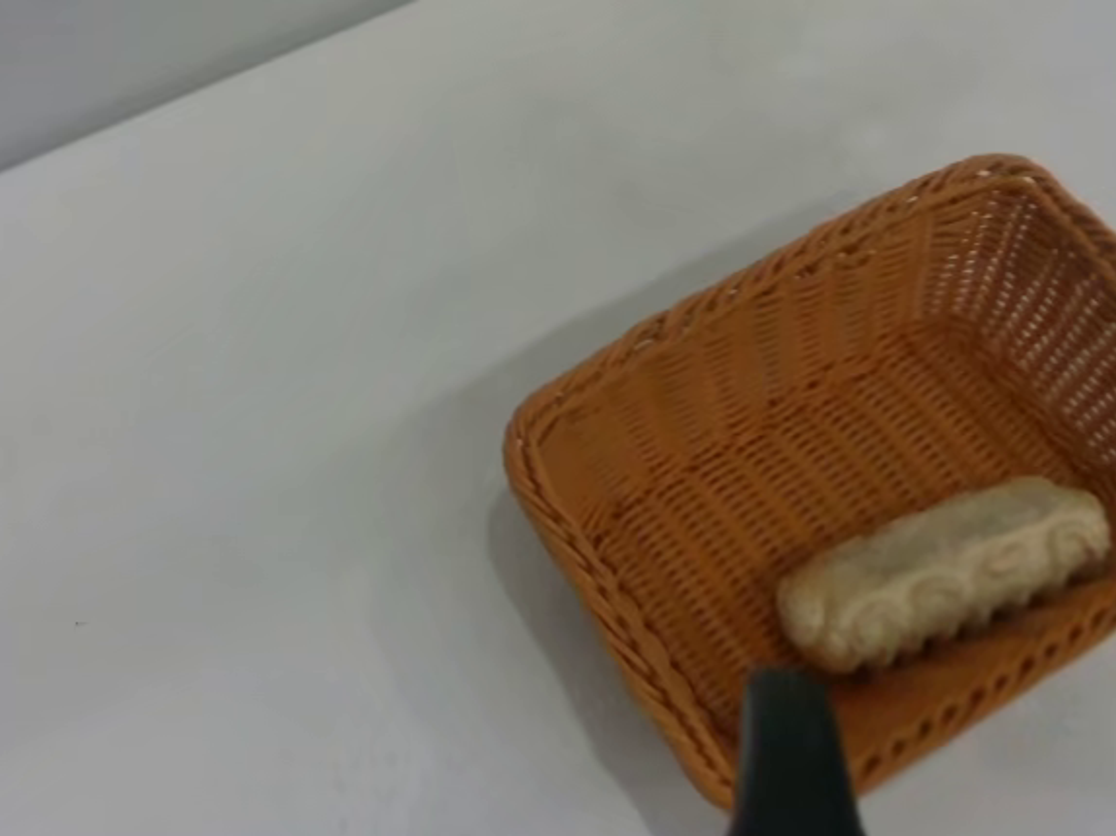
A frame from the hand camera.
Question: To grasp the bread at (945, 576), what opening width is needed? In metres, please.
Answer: 0.057 metres

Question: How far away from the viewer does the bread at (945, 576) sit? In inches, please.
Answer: 19.3 inches

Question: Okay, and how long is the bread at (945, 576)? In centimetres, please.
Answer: 14.8 centimetres

